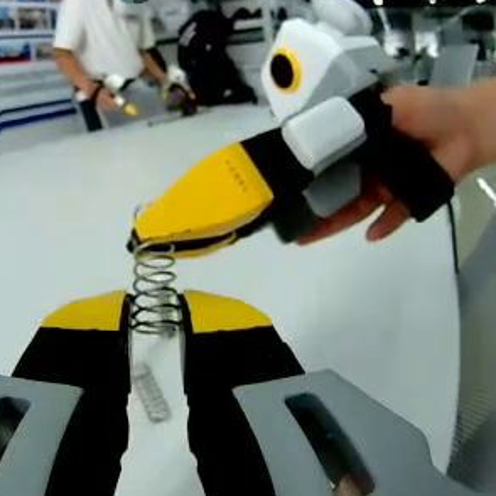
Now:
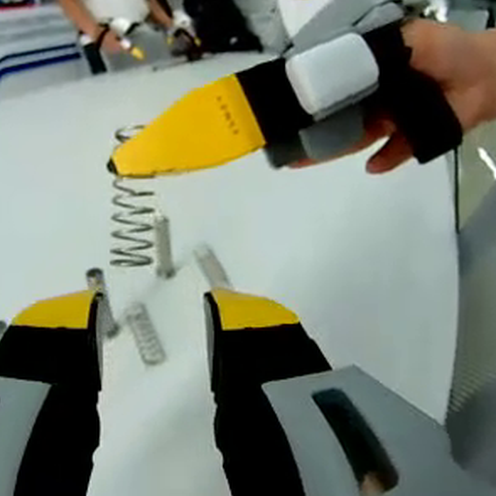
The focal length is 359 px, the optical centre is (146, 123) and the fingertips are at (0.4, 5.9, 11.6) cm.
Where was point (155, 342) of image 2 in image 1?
[160, 401]
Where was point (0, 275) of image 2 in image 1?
[3, 335]
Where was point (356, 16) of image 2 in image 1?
[338, 88]
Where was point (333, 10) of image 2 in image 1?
[317, 91]
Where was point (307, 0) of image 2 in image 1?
[294, 94]
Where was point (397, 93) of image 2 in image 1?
[386, 159]
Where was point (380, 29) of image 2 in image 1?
[361, 92]
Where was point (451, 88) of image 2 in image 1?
[435, 146]
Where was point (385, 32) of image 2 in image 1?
[366, 95]
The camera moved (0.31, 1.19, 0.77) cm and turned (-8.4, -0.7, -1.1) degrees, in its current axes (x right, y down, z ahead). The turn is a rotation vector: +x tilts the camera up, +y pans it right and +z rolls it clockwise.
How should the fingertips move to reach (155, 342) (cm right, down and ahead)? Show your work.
Match in image 1: (160, 401)
Lens distortion: too large to triangulate
Estimated depth ≈ 21.0 cm
Right of the camera ≈ 0.6 cm
Down from the camera ≈ 14.8 cm
Offset = (right, down, depth) - fingertips = (0.6, 14.8, 21.0) - (0.4, 5.9, 11.6) = (0.2, 8.9, 9.4) cm
Is that point where the fingertips would close? no
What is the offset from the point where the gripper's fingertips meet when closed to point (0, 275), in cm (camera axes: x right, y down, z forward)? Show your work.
Match in image 1: (3, 335)
Lens distortion: too large to triangulate
Estimated depth ≈ 29.2 cm
Right of the camera ≈ -13.5 cm
Down from the camera ≈ 14.1 cm
Offset = (right, down, depth) - fingertips = (-13.5, 14.1, 29.2) - (0.4, 5.9, 11.6) = (-13.9, 8.2, 17.6) cm
Is that point where the fingertips would close? no
